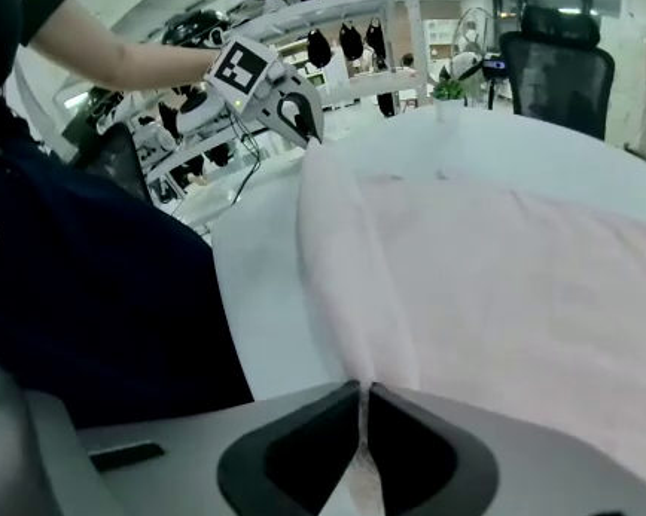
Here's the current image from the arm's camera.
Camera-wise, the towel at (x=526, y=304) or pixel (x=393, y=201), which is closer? the towel at (x=526, y=304)
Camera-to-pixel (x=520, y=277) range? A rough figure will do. 0.13 m
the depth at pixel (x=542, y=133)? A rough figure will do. 0.26 m
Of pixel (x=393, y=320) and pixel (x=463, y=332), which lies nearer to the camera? pixel (x=463, y=332)
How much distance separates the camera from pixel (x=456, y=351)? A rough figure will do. 0.12 m
